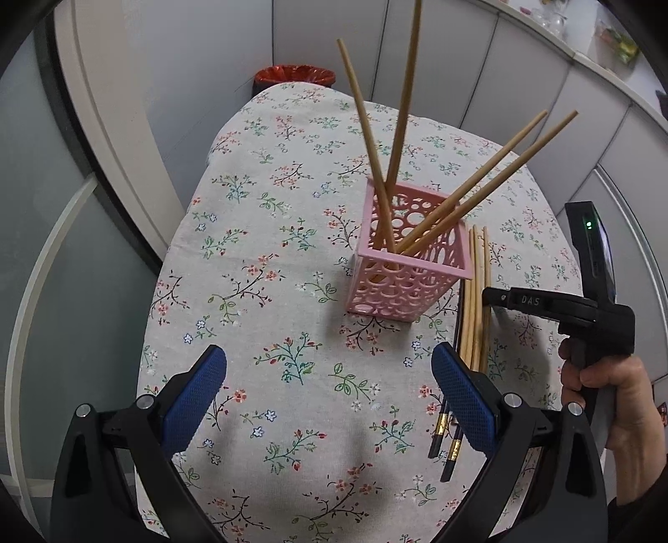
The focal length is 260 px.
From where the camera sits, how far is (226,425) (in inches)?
6.71

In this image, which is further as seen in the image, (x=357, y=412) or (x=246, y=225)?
(x=246, y=225)

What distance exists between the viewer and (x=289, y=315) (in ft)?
0.745

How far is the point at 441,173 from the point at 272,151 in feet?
0.841

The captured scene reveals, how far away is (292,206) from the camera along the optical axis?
0.288m

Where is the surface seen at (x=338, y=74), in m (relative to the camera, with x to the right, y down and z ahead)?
(0.034, -0.755, 0.747)

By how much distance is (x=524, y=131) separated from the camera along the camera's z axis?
0.127m

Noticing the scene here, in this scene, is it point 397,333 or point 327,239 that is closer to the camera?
point 397,333

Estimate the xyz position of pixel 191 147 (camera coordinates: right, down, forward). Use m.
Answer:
(-0.293, -0.273, 0.440)

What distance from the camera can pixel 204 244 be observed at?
0.252m

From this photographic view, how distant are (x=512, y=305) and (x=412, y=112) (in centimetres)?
96.5

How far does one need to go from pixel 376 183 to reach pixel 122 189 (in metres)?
0.217

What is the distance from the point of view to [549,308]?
0.153 meters

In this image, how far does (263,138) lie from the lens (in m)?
0.336

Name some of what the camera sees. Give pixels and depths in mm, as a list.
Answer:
- round table (272, 293): 236 mm
- red bin (294, 75): 683 mm
- pink perforated holder (409, 272): 158 mm

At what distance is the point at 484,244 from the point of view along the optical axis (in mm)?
289

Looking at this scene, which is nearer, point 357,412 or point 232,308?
point 357,412

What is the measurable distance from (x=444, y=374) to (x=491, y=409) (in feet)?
0.115
